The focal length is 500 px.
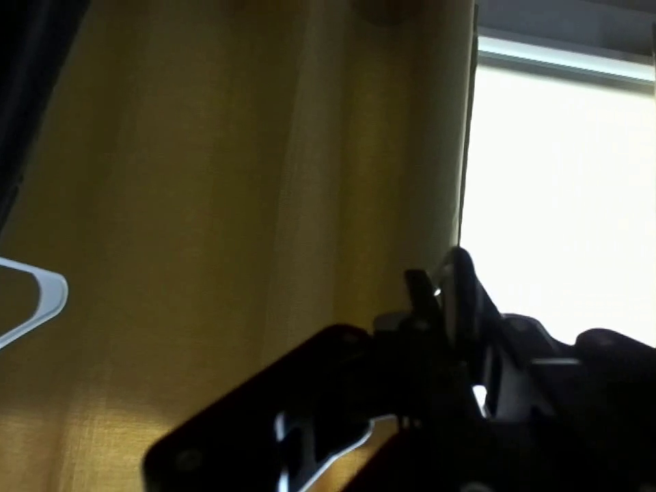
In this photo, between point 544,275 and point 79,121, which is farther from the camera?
point 544,275

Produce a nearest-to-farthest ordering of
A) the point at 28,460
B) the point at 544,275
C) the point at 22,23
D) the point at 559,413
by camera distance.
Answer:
the point at 559,413 → the point at 22,23 → the point at 28,460 → the point at 544,275

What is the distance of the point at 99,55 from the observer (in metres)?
0.971

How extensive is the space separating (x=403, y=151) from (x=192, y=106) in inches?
16.21

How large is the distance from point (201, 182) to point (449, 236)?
0.464 m

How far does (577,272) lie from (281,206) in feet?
2.306

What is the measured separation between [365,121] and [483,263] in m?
0.417

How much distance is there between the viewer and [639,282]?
1.125 metres

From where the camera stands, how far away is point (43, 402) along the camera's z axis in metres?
0.854

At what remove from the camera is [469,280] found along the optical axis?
6.00 inches

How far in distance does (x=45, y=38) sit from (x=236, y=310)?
1.698 ft

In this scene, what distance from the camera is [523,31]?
123.9 centimetres

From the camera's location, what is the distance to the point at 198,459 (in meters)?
0.083

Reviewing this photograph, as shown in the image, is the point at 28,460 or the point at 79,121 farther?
the point at 79,121

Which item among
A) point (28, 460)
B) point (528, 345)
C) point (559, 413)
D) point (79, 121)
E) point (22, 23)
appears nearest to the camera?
point (559, 413)

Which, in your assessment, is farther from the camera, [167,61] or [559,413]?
[167,61]

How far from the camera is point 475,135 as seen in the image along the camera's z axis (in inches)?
46.47

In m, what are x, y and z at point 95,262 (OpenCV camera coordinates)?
(-0.407, 0.028, 0.898)

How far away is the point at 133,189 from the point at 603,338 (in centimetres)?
91.3

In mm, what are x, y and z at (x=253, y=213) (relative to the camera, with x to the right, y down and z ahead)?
(-136, -60, 934)

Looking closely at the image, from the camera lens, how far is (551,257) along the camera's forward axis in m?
1.133

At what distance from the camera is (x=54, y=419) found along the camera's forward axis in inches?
33.47

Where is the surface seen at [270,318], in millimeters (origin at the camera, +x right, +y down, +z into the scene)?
(-100, 128, 888)
